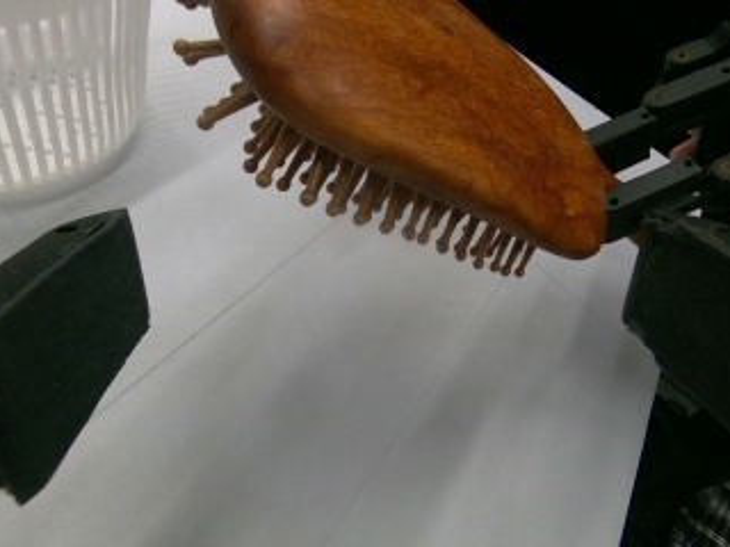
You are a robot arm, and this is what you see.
Between the spot at (591,486) and the spot at (46,51), the greater distance from the camera belongs to the spot at (591,486).
Measured in 3D, the distance from the spot at (313,384) to the spot at (46,51) is 16 centimeters.
From where the picture was taken, the spot at (534,386) is about 26 centimeters away.
The distance between the lens and the spot at (439,135) is 10 centimeters.
The direct distance between the spot at (439,135) and the spot at (534,386) works out to 19 centimeters.
How much farther the spot at (498,390) is than the spot at (313,384) from the camera: 4 centimeters.
The spot at (601,304) appears at a camera distance of 32 centimeters.
